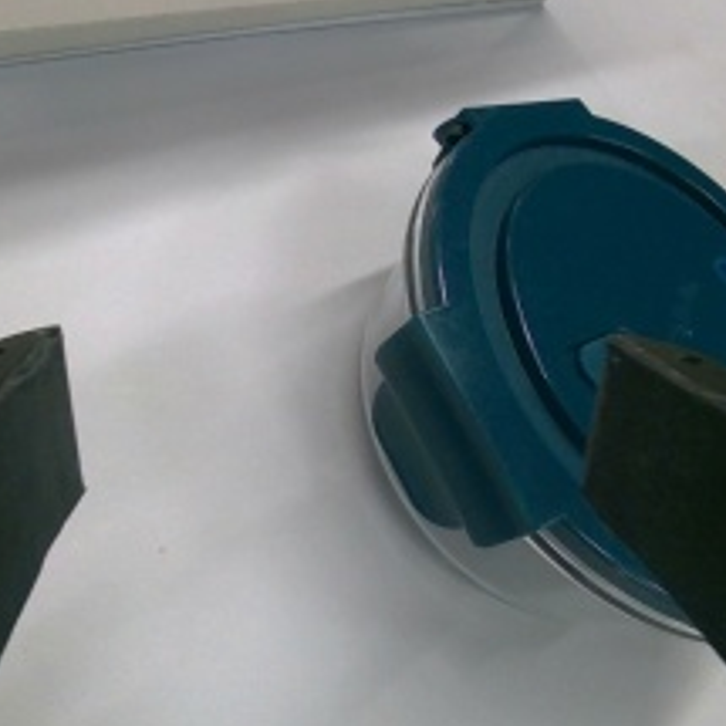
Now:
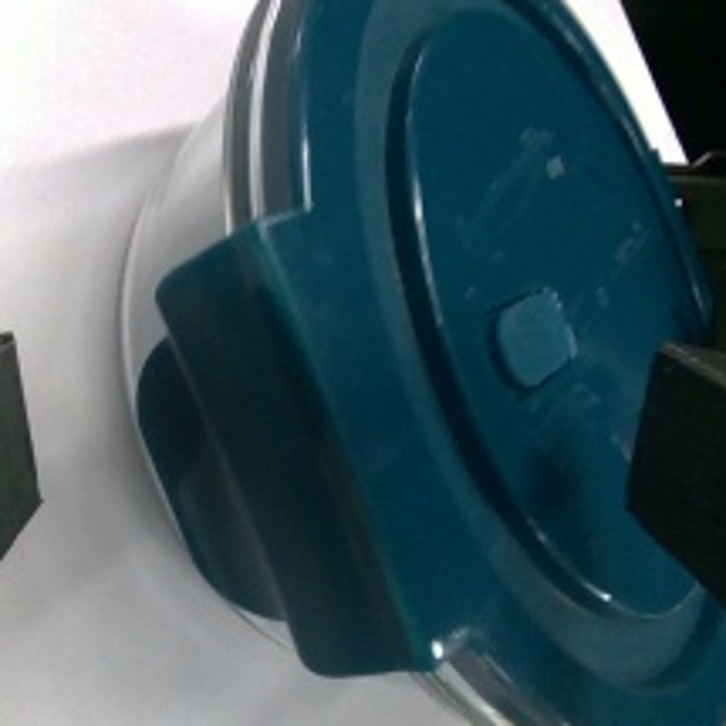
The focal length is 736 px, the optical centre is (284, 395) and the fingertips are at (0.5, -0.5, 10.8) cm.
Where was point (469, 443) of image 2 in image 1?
[564, 420]
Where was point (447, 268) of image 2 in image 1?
[540, 328]
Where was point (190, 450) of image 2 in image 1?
[401, 437]
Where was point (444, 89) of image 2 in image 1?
[534, 226]
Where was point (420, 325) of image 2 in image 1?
[524, 358]
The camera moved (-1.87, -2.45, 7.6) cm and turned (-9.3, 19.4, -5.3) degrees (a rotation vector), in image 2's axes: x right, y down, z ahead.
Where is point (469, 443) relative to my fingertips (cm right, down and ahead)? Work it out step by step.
Match in image 1: (564, 420)
Lens distortion: small
Corrected for the turn = (564, 420) rotated by (9.3, -19.4, 5.3) degrees = (305, 314)
Disparity in x = 305 − 469 = -164 px
Pixels from centre = 305 − 284 = 21 px
Depth = (focal length × move right − pixels from centre × move ahead) ÷ disparity = (736 × (-1.87) − 21 × 7.6) ÷ (-164) = (-1376.32 − 159.6) ÷ (-164) = -1535.92 ÷ (-164) = 9.4 cm
Right of the camera = (x − centre x) × depth ÷ focal length = (469 − 284) × 9.4 ÷ 736 = 2.4 cm
Down from the camera = (y − centre y) × depth ÷ focal length = (443 − 395) × 9.4 ÷ 736 = 0.6 cm
Offset = (right, down, depth) − fingertips = (2.4, 0.6, 9.4) − (0.5, -0.5, 10.8) = (1.9, 1.1, -1.4) cm
Between the fingers? yes
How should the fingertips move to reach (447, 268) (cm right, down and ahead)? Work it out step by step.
Match in image 1: (540, 328)
Lens distortion: small
Corrected for the turn = (540, 328) rotated by (9.3, -19.4, 5.3) degrees = (294, 223)
Disparity in x = 294 − 447 = -153 px
Pixels from centre = 294 − 284 = 10 px
Depth = (focal length × move right − pixels from centre × move ahead) ÷ disparity = (736 × (-1.87) − 10 × 7.6) ÷ (-153) = (-1376.32 − 76) ÷ (-153) = -1452.32 ÷ (-153) = 9.5 cm
Right of the camera = (x − centre x) × depth ÷ focal length = (447 − 284) × 9.5 ÷ 736 = 2.1 cm
Down from the camera = (y − centre y) × depth ÷ focal length = (268 − 395) × 9.5 ÷ 736 = -1.6 cm
Offset = (right, down, depth) − fingertips = (2.1, -1.6, 9.5) − (0.5, -0.5, 10.8) = (1.6, -1.1, -1.3) cm
Between the fingers? maybe
